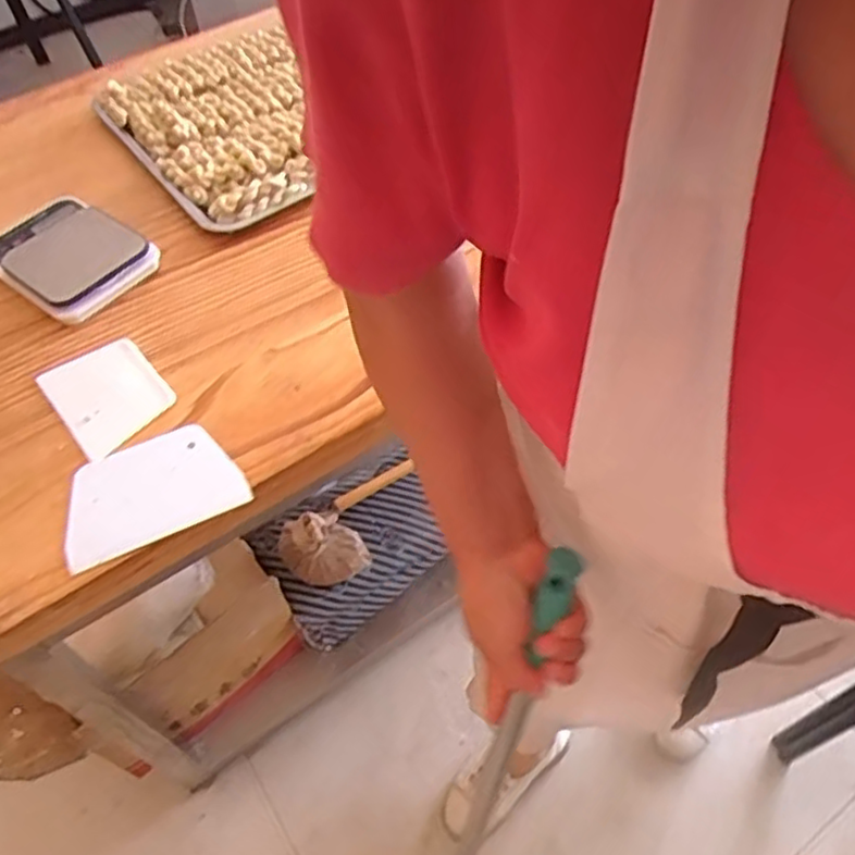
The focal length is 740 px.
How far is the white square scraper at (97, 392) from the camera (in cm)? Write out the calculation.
Edge pixels: (63, 423), (150, 364)
Actual span ≈ 10.1 cm
Span in the image = √((150 − 63)² + (423 − 364)²) = 105 px
Depth = focal length × actual span / span in the image = 740 × 10.1 / 105 = 71.2 cm
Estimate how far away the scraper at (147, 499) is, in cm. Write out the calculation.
Edge pixels: (63, 546), (242, 471)
Actual span ≈ 17.2 cm
Span in the image = √((242 − 63)² + (546 − 471)²) = 194 px
Depth = focal length × actual span / span in the image = 740 × 17.2 / 194 = 65.6 cm
